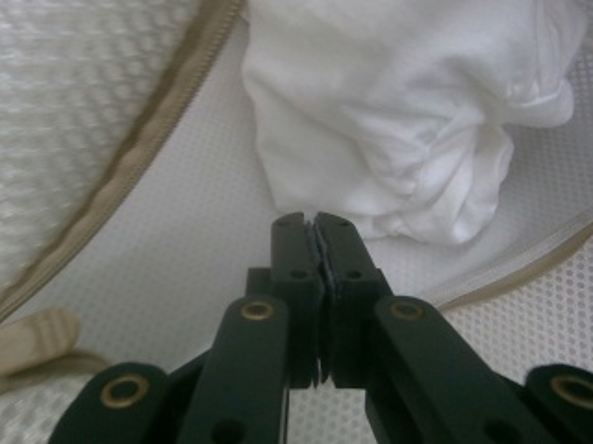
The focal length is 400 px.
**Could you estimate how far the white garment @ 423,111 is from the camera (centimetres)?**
13.4 cm, roughly.

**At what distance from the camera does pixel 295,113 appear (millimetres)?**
That's 161 mm.

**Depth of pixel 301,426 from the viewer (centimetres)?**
I'd say 14.0 cm.

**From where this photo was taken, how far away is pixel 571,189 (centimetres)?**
Around 21.0 cm.

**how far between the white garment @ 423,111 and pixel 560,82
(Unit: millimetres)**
I'd say 53 mm.

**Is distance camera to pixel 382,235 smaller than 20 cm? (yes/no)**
Yes

